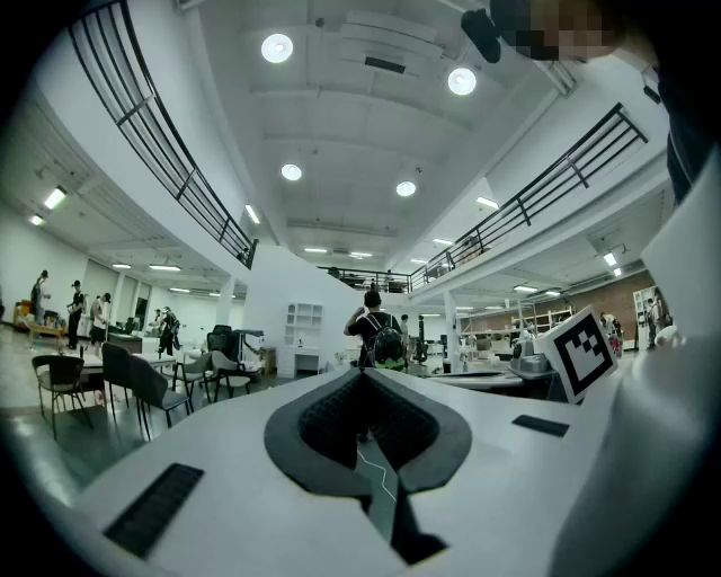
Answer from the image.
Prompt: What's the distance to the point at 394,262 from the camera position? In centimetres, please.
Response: The camera is 917.6 centimetres from the point at 394,262.

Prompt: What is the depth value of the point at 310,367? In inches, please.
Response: Looks like 166.1 inches.

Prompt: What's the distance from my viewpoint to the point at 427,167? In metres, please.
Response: It's about 4.466 metres away.

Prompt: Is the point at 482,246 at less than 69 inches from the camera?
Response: No

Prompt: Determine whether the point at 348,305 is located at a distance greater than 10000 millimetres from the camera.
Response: No

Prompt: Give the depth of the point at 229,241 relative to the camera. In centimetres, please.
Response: Its depth is about 380.1 centimetres.

